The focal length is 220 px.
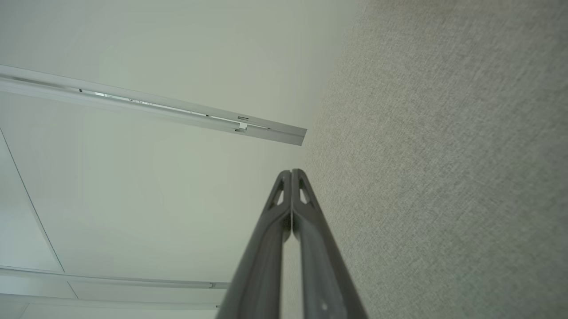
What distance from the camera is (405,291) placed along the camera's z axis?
155 millimetres

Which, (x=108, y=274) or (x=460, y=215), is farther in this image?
(x=108, y=274)

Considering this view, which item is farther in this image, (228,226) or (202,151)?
(228,226)

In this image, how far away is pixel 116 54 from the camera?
0.598 metres

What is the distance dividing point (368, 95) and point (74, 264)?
1529mm

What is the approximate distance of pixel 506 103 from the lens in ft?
0.377

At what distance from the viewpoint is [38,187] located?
790 mm

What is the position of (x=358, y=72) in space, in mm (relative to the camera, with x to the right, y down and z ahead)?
(92, -105, 266)

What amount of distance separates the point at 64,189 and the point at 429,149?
3.798ft

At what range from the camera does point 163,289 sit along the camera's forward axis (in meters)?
1.218

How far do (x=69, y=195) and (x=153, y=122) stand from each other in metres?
0.504

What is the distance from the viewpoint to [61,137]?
700 millimetres

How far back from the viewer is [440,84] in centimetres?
15.4

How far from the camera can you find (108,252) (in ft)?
3.385

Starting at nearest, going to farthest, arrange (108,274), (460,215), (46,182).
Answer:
(460,215) → (46,182) → (108,274)

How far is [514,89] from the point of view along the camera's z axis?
11.2cm

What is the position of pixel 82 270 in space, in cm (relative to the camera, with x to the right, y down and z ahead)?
(-103.9, 57.9, 108.4)

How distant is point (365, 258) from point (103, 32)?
79.5 cm

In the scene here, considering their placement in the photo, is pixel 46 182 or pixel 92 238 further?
pixel 92 238

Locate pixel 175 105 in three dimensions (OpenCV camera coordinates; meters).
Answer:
(-0.344, -0.170, 0.694)

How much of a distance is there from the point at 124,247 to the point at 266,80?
1.036 metres

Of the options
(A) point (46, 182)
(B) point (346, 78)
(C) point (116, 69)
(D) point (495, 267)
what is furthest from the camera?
(A) point (46, 182)

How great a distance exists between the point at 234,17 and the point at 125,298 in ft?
5.124
